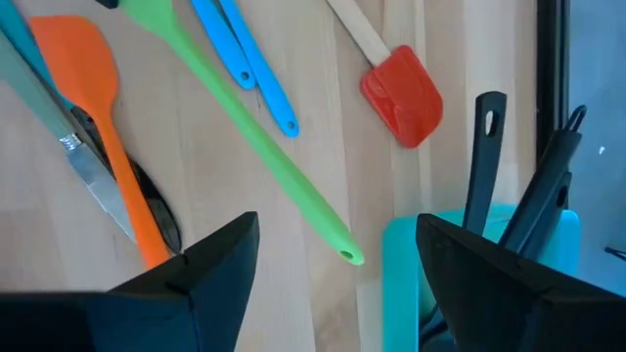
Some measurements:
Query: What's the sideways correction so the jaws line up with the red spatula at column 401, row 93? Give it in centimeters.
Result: right by 7 cm
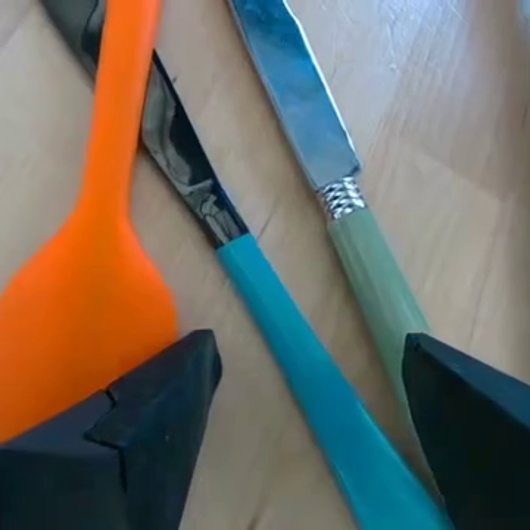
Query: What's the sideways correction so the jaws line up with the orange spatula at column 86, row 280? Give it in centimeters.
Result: left by 4 cm
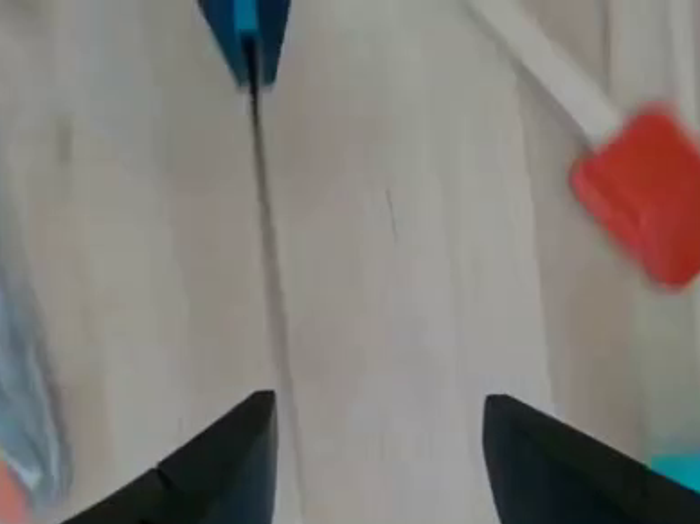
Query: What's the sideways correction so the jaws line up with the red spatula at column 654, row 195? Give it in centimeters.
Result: right by 15 cm
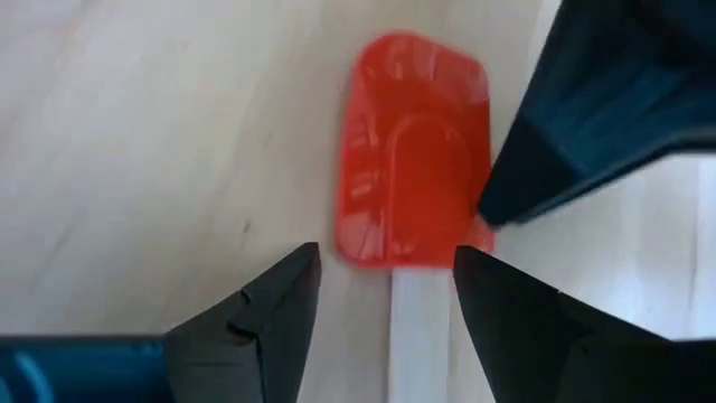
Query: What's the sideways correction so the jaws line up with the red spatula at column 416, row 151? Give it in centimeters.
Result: right by 1 cm
